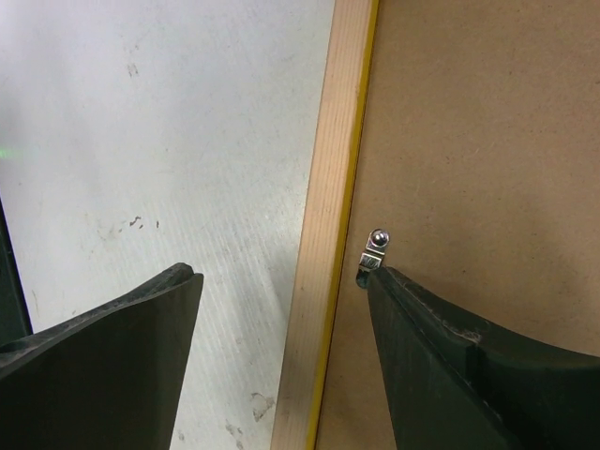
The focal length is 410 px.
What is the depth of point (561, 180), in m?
0.129
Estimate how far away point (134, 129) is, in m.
0.222
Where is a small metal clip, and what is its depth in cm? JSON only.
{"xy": [371, 257], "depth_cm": 15.5}
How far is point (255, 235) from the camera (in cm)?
18.8
